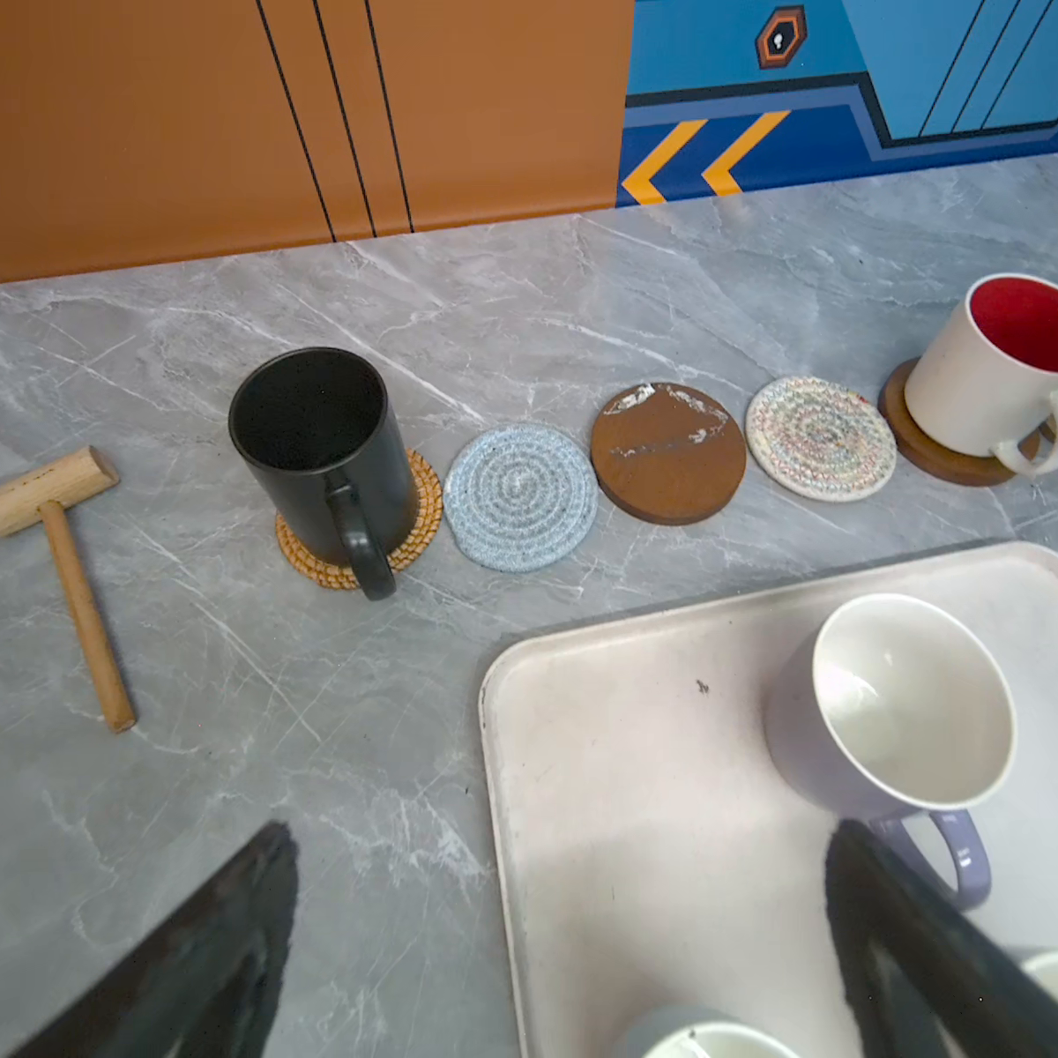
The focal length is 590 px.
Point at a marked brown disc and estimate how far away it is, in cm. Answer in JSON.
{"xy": [669, 453], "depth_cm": 41.3}
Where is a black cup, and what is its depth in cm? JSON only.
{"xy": [311, 420], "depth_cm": 36.3}
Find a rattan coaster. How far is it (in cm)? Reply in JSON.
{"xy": [329, 575], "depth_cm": 37.0}
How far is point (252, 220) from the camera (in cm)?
53.3
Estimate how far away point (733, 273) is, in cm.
52.5
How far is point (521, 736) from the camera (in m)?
0.33
